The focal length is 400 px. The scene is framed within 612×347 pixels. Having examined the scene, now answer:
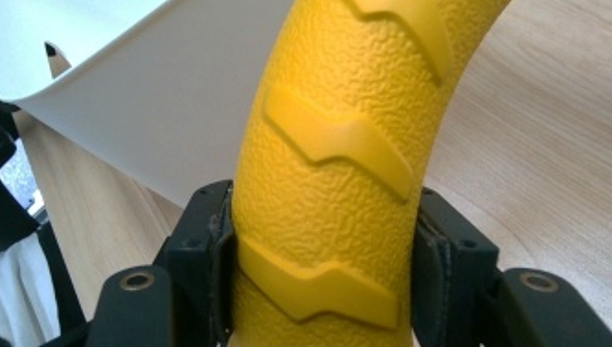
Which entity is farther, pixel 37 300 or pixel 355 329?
pixel 37 300

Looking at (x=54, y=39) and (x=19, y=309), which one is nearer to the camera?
(x=54, y=39)

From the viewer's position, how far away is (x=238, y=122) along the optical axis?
8.23 inches

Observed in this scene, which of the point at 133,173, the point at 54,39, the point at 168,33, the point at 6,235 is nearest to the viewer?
the point at 168,33

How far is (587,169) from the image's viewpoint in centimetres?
21.0

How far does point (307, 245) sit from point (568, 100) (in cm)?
22.6

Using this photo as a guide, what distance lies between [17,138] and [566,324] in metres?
0.630

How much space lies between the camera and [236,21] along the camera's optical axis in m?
0.172

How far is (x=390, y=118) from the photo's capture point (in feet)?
0.214

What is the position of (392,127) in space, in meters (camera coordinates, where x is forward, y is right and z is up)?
(0.065, 0.014, 0.007)

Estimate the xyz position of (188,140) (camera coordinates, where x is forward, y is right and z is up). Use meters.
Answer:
(0.203, -0.061, 0.017)

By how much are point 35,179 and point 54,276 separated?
0.112m

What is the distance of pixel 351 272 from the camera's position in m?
0.065

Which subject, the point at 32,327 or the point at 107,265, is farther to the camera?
the point at 32,327

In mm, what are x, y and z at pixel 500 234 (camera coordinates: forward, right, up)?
(209, 99, -31)

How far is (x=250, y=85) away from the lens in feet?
0.650

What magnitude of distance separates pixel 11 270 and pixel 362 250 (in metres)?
0.489

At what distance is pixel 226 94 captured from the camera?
194mm

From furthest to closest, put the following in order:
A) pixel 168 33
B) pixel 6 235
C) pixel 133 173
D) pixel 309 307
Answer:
pixel 6 235
pixel 133 173
pixel 168 33
pixel 309 307

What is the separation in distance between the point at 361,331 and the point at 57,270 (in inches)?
17.85

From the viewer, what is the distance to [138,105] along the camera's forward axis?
0.578 ft

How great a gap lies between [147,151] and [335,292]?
16.1 centimetres

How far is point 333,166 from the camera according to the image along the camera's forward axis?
6.5cm
